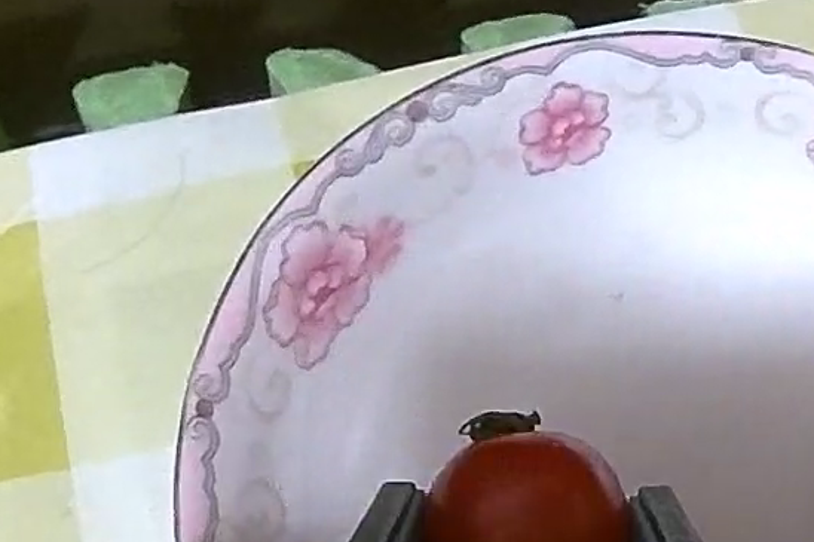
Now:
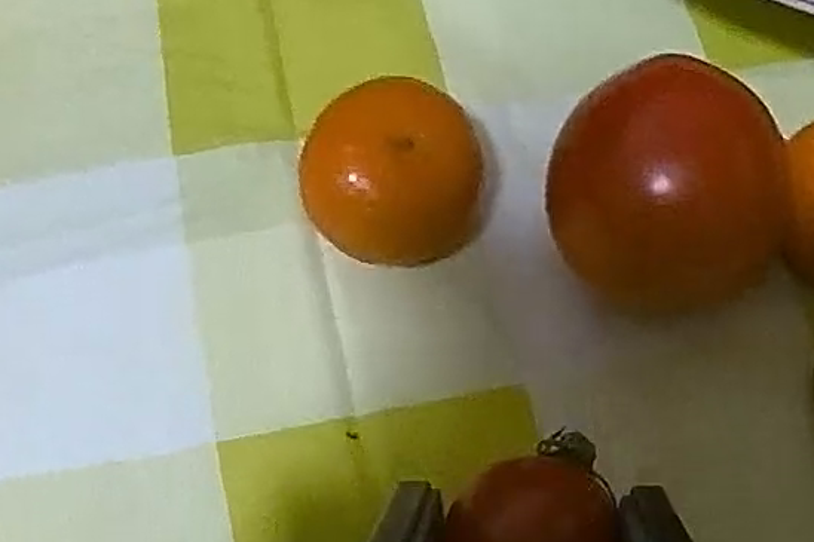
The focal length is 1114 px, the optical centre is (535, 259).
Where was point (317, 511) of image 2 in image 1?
out of view
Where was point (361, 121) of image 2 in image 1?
out of view
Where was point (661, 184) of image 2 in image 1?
out of view
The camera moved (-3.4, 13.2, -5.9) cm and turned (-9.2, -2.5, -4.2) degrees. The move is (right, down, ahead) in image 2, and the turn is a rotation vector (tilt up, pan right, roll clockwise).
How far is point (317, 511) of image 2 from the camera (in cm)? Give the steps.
Same point in image 1: out of view, so can't triangulate
Estimated depth ≈ 18.1 cm
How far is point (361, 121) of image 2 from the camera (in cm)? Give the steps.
Same point in image 1: out of view, so can't triangulate
Estimated depth ≈ 18.6 cm
